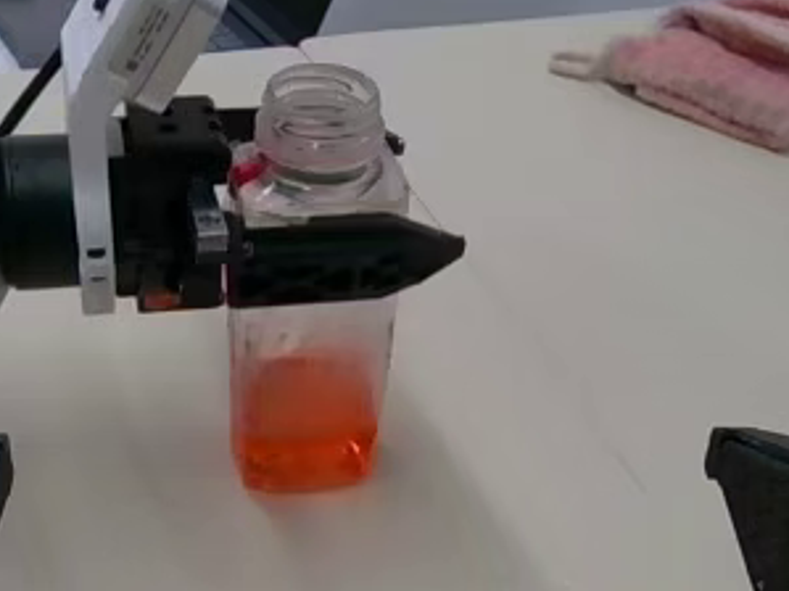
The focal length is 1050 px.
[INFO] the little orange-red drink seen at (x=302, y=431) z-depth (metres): 0.370
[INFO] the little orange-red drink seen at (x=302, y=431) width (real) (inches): 2.0
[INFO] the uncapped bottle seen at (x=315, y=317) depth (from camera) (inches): 13.1
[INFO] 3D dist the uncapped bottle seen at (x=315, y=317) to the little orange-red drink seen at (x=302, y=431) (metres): 0.053
